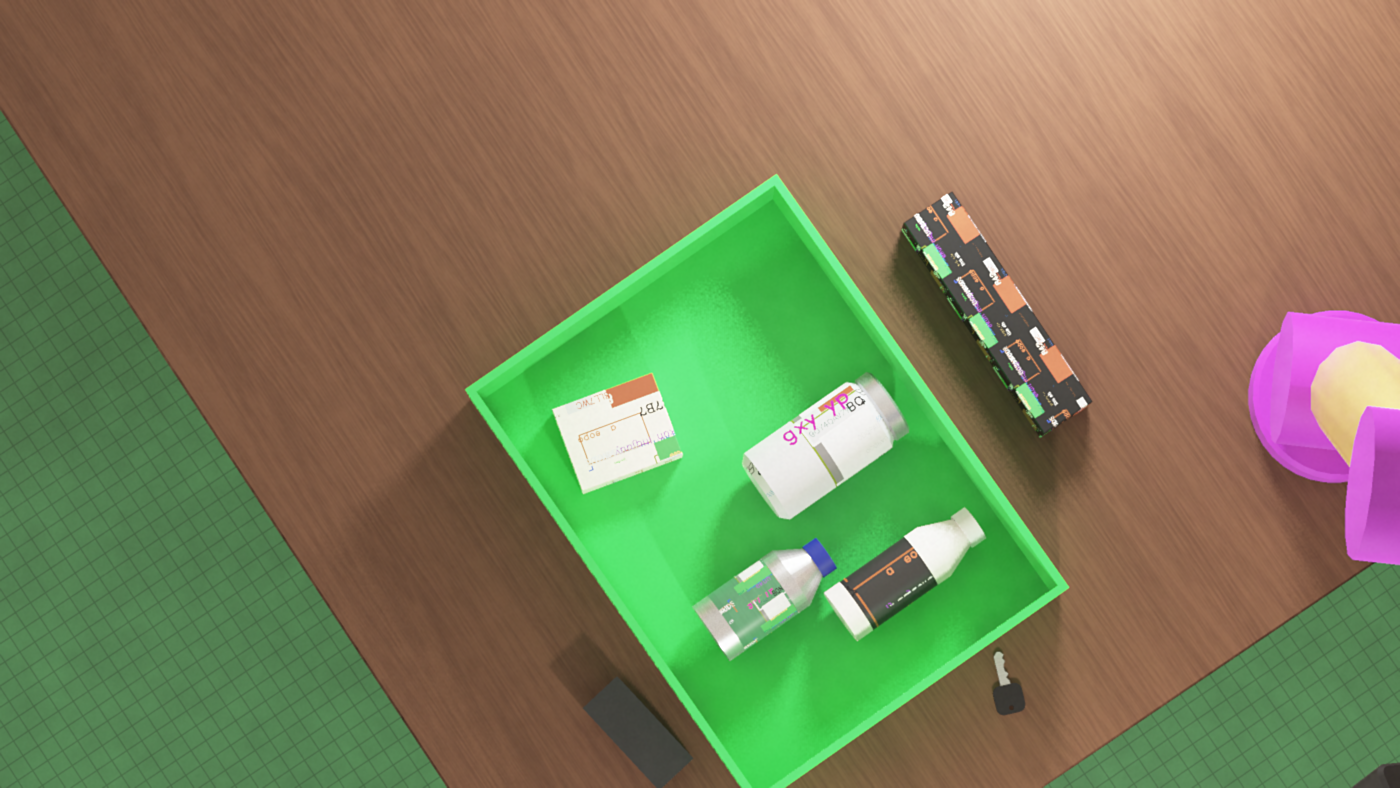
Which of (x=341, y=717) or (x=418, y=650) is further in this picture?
(x=341, y=717)

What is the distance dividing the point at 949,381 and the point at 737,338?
0.175 m

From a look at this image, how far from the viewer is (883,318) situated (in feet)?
10.499

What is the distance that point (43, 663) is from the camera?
13.370ft

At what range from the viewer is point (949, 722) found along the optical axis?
3166 millimetres

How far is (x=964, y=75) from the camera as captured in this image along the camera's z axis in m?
3.221

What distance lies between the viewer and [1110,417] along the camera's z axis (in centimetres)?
319.2

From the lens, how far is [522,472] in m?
3.131

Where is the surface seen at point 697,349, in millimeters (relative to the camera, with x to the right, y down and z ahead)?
(-2, -36, 3194)

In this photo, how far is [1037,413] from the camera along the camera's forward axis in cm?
315.4

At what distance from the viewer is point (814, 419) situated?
3.132 meters

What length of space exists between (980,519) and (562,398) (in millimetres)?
350

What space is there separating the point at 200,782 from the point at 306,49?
109.8 centimetres

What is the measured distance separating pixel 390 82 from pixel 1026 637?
2.245ft

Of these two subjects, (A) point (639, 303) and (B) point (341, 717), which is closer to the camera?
(A) point (639, 303)

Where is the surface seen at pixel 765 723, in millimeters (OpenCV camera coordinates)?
(52, 264, 3163)
